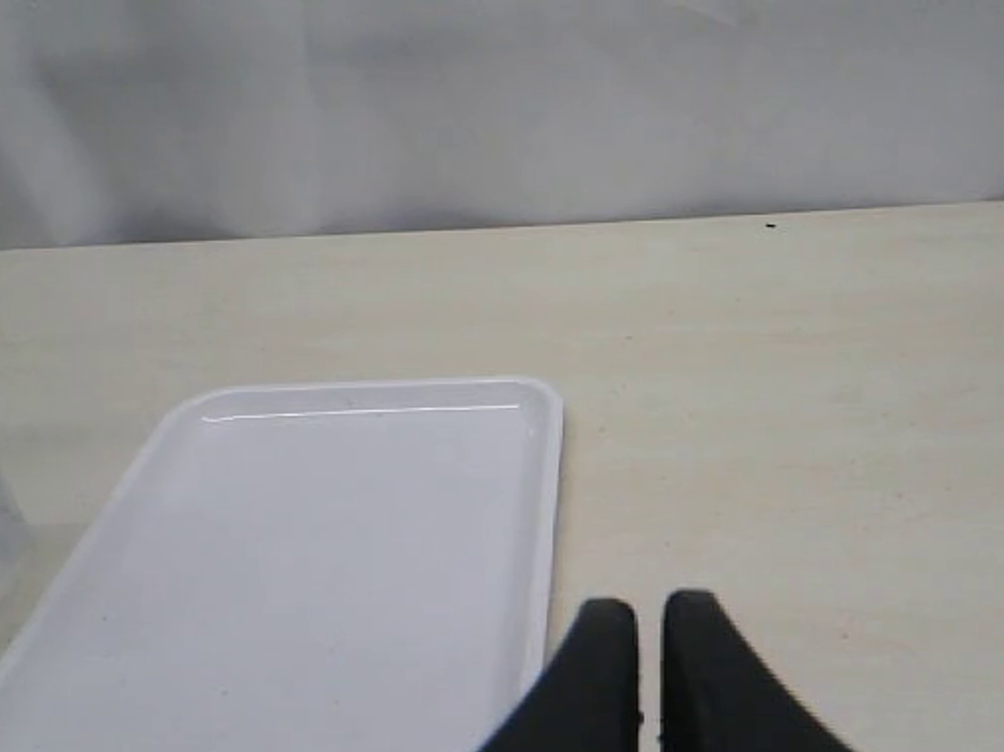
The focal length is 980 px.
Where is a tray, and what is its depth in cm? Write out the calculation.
Position in the image: (291, 625)
Endpoints: (22, 631), (545, 621)
Span in pixels = √((545 - 22)² + (631 - 621)²) = 523 px
Real span ≈ 20.1 cm
Distance from the camera = focal length × real span / span in pixels = 980 × 20.1 / 523 = 37.7 cm
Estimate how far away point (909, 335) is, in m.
0.545
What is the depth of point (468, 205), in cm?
69.7
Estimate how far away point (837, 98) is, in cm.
64.5
